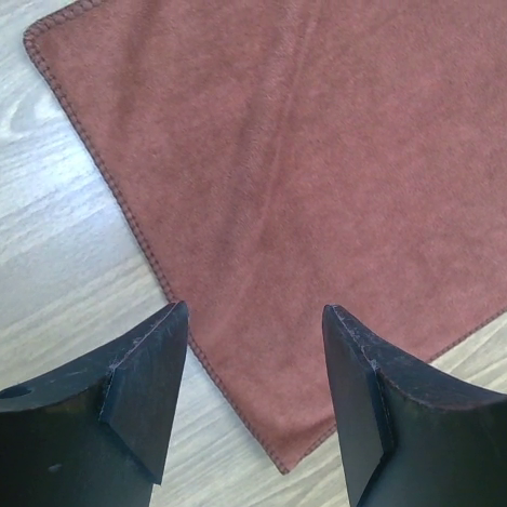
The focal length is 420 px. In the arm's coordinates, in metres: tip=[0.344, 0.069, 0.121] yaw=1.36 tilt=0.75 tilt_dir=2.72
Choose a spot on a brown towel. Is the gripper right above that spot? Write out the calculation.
Brown towel: pixel (399, 161)
Going straight down, the gripper lands at: (226, 265)
Error right in the picture ≈ 0.109 m
Error up in the picture ≈ 0.062 m
Picture right, in the arm's axes = (cos(yaw), sin(yaw)) = (cos(1.36), sin(1.36)) = (0.209, 0.978)
Picture up, in the arm's axes = (-sin(yaw), cos(yaw)) = (-0.978, 0.209)
Move = error right × picture right + error up × picture up = 0.109 × (0.209, 0.978) + 0.062 × (-0.978, 0.209) = (-0.038, 0.120) m
Target = tip + move = (0.344, 0.069) + (-0.038, 0.120) = (0.306, 0.189) m
Length of the move = √((-0.038)² + 0.120²) = 0.126 m
Lined up (within 0.02 m)? 0.126 ≥ 0.02, so no
